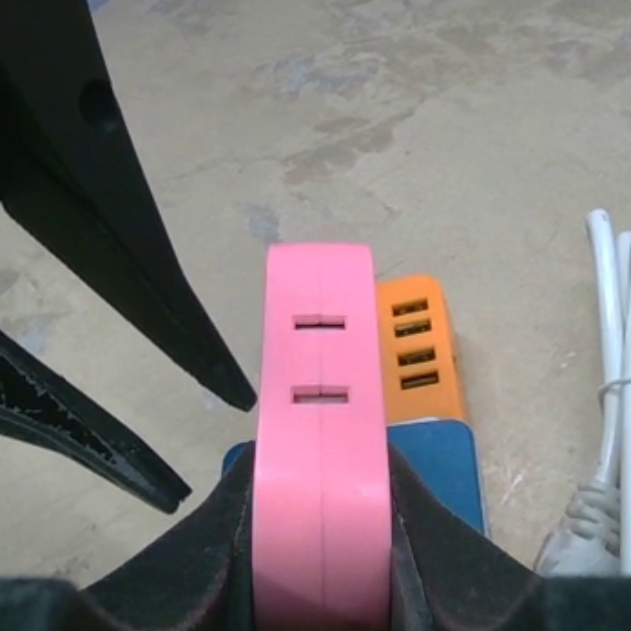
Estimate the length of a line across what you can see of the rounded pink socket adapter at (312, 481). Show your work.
Physical span ≈ 1.7 cm
Endpoints: (252, 480), (390, 484)
Apparent span = √((390 − 252)² + (484 − 480)²) = 138 px
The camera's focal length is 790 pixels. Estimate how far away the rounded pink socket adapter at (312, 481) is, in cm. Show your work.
Distance from the camera = focal length × physical span / apparent span = 790 × 1.7 / 138 = 9.7 cm
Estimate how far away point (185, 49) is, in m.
0.498
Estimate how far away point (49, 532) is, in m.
0.300
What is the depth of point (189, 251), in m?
0.377
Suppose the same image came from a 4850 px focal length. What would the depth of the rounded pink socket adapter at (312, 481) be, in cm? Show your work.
Distance from the camera = focal length × physical span / apparent span = 4850 × 1.7 / 138 = 59.7 cm
